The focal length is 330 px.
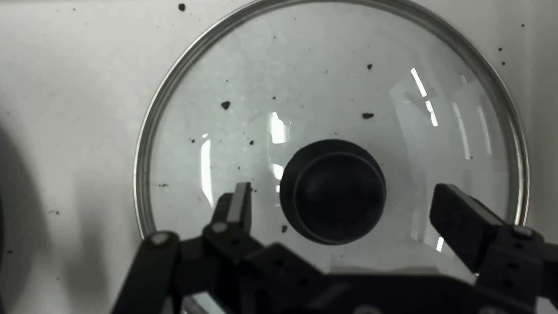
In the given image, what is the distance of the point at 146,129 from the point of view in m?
0.219

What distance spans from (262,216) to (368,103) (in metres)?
0.101

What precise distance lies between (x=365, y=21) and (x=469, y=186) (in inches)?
4.92

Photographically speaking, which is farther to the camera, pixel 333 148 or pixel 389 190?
pixel 389 190

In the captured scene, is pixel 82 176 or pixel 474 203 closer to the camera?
pixel 474 203

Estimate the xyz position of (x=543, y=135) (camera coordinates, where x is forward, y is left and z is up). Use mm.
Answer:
(211, -168, 14)

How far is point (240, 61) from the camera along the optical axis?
8.46 inches

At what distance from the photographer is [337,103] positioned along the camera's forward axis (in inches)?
8.43

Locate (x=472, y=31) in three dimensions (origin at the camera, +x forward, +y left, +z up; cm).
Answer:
(21.0, -12.2, 7.9)

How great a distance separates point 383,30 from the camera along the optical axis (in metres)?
0.211

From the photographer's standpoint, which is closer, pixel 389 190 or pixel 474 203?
pixel 474 203

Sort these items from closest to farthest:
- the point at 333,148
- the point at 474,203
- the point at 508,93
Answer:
the point at 474,203
the point at 333,148
the point at 508,93

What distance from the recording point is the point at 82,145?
223mm

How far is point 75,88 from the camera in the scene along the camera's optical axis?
0.221 meters

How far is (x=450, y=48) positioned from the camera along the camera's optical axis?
210mm

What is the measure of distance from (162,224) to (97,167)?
0.059 metres

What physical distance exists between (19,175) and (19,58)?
0.078 meters

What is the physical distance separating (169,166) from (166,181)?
0.010m

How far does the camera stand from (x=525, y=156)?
21.0 cm

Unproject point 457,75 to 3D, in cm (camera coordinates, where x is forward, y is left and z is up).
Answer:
(21.1, -11.3, 5.2)

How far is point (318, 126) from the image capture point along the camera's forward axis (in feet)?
0.706

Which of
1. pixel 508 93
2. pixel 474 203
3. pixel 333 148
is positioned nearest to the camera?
pixel 474 203

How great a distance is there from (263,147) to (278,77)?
47 millimetres
